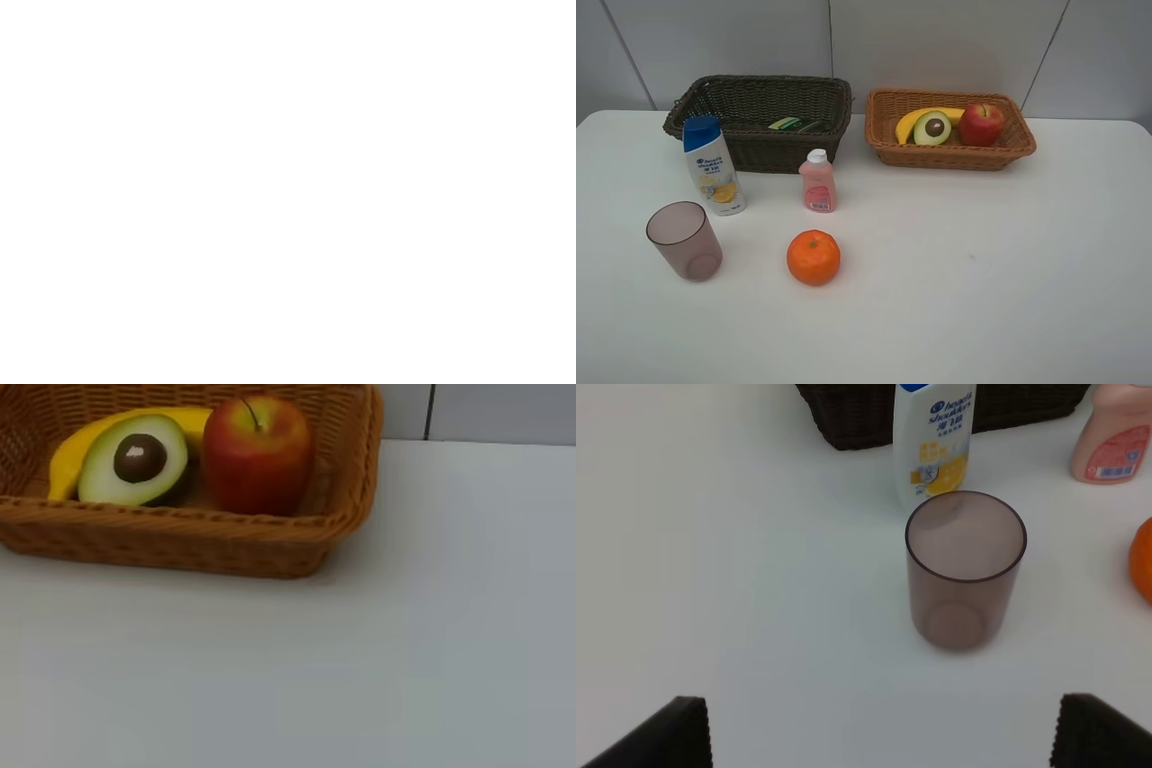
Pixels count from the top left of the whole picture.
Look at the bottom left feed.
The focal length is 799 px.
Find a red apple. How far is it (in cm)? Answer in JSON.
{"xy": [256, 452], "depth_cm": 53.4}
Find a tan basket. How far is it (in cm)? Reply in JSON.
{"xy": [150, 546], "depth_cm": 54.1}
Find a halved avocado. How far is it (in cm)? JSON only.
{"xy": [134, 461], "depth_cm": 56.5}
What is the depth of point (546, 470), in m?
0.66
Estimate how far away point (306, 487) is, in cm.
57.1
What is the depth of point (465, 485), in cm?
64.1
